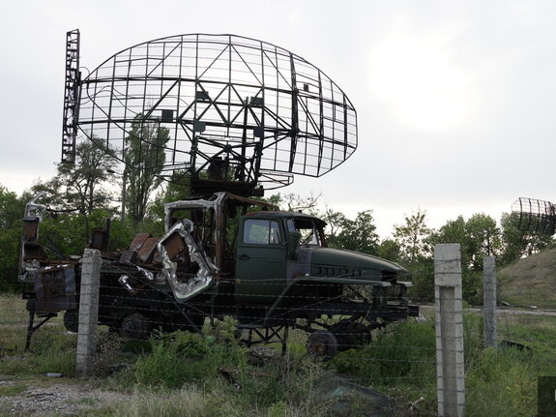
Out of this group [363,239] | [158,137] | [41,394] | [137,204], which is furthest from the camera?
[137,204]

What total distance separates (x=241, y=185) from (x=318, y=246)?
3129mm

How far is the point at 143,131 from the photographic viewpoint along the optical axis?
1436cm

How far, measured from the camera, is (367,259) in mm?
10455

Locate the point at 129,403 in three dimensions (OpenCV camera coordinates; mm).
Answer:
(-1723, 2260, 6914)

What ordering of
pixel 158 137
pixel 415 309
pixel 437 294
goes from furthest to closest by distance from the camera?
1. pixel 158 137
2. pixel 415 309
3. pixel 437 294

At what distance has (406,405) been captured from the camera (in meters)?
6.68

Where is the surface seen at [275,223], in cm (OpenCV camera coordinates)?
(-5, 27, 1105)

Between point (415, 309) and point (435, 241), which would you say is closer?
point (415, 309)

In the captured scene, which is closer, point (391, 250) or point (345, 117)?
point (345, 117)

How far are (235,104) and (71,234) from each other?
19.0 meters

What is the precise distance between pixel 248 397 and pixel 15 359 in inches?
225

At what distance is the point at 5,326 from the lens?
51.3 feet

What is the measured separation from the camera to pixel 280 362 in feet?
24.8

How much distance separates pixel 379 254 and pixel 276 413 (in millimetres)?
42265

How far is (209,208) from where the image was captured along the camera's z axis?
12.0 meters

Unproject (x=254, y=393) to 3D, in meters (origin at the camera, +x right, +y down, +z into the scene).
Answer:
(-0.27, 2.16, 6.98)

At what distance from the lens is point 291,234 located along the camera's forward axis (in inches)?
427

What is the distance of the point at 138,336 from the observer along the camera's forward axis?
11689mm

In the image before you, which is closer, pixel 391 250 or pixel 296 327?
pixel 296 327

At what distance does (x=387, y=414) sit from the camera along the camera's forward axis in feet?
21.9

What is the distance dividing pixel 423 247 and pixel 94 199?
92.8 ft

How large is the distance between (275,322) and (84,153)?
41.5m
